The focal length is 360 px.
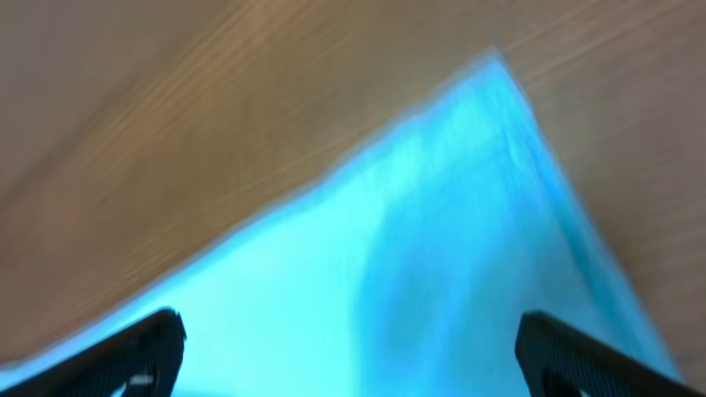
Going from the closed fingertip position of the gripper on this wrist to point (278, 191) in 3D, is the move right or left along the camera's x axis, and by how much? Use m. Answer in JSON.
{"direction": "left", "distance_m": 0.046}

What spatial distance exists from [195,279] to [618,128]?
27.2cm

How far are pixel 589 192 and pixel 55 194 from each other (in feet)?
1.42

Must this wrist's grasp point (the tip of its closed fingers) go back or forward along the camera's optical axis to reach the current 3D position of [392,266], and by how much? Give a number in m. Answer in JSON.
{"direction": "forward", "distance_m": 0.106}

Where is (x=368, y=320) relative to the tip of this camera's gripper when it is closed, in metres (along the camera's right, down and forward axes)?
(0.011, 0.036, 0.111)

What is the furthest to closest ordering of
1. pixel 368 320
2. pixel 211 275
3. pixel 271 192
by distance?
pixel 211 275 → pixel 271 192 → pixel 368 320

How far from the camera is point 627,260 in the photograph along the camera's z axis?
0.513 ft

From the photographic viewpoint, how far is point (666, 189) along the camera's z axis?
15.1cm

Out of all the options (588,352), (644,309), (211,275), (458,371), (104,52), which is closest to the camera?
(588,352)

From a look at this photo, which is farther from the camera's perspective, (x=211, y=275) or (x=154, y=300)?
(x=154, y=300)

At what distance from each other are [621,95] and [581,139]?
2.4 centimetres

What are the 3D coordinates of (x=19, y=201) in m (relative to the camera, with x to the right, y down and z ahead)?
(-0.345, 0.004, 0.370)

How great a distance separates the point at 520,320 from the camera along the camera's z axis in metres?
0.17

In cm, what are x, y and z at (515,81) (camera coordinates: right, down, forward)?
(8.2, -5.7, 17.6)

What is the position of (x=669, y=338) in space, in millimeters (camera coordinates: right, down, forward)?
(135, 60, 150)

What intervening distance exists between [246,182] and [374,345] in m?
0.13

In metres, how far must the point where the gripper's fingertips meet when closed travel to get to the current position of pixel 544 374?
0.05

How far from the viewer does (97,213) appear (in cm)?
31.4

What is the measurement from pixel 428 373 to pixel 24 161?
1.432 ft

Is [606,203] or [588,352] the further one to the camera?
[606,203]

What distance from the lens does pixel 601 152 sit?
6.33 inches

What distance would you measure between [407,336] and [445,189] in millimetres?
83

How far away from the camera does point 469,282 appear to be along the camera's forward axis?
183 millimetres

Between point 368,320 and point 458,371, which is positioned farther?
point 368,320

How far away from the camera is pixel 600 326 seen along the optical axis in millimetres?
160

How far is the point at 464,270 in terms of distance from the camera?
0.18 m

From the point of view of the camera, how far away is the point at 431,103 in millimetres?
193
